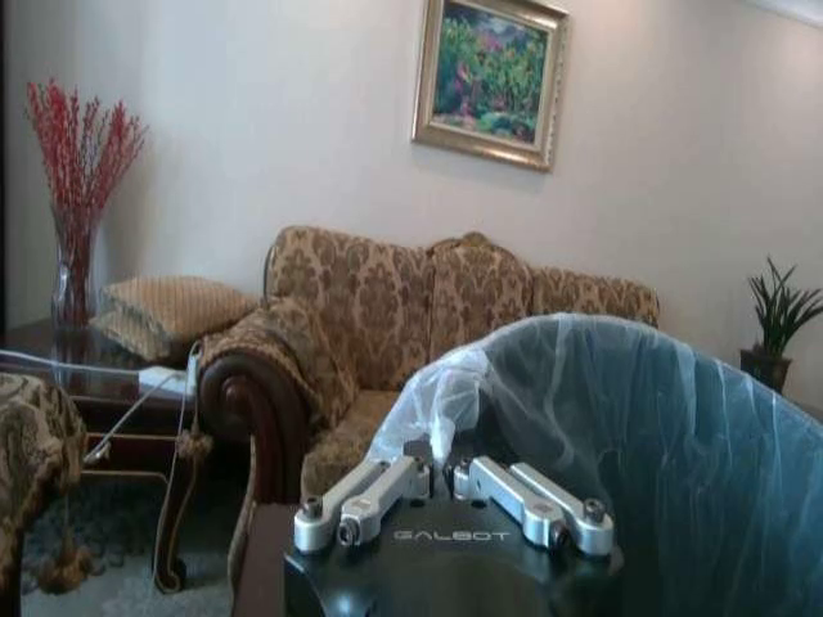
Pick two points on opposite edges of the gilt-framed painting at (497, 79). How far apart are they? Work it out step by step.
Physical size ≈ 80.0 cm
Endpoints: (420, 71), (559, 87)
Apparent size = sqrt((559 - 420)^2 + (87 - 71)^2) = 140 px
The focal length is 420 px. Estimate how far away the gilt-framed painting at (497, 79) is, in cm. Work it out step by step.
Distance from the camera = focal length * physical size / apparent size = 420 * 80.0 / 140 = 240.0 cm
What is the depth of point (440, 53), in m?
2.205
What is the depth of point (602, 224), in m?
2.528
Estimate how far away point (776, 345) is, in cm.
257.7
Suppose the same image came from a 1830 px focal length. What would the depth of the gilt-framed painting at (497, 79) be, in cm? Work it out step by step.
Distance from the camera = focal length * physical size / apparent size = 1830 * 80.0 / 140 = 1045.7 cm
